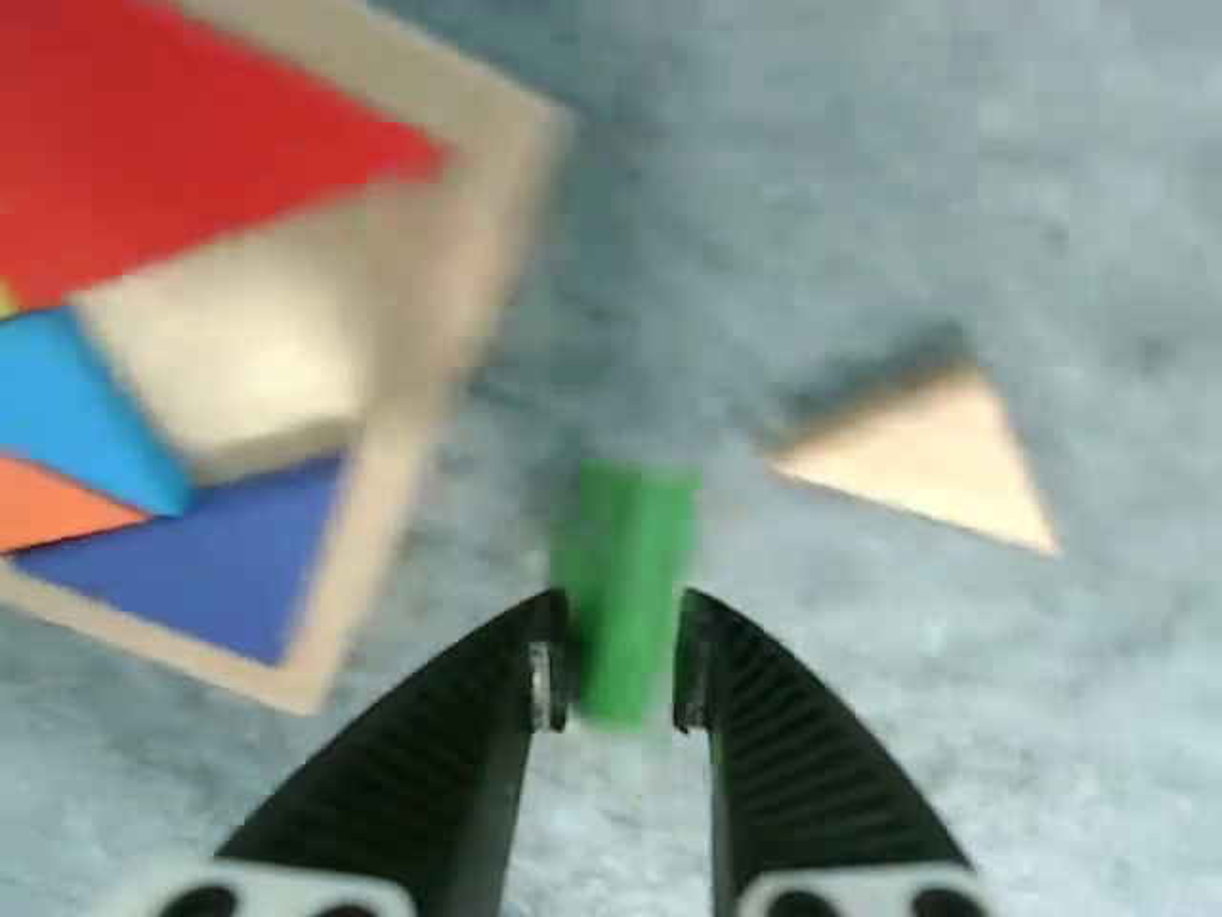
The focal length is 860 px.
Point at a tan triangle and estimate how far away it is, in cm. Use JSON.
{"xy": [925, 461], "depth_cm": 12.7}
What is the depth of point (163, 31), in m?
0.10
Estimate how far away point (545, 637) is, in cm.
11.0
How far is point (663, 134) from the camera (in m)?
0.11
